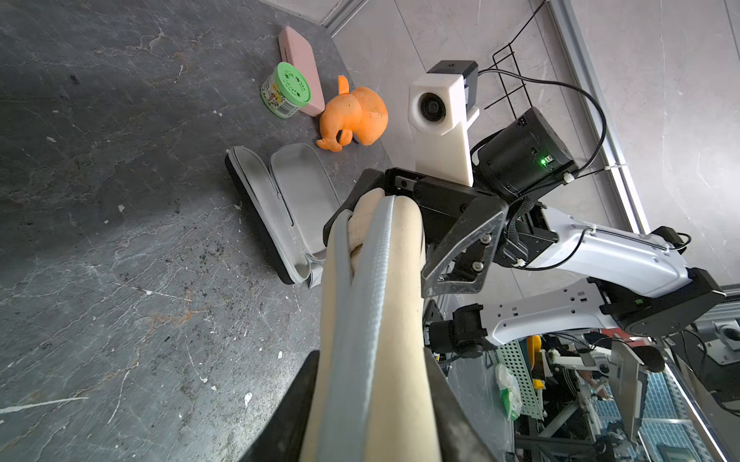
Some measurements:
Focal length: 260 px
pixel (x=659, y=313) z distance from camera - 32.7 cm
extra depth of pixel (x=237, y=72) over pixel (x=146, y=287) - 16.8 cm
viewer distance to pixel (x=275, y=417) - 6.3 cm
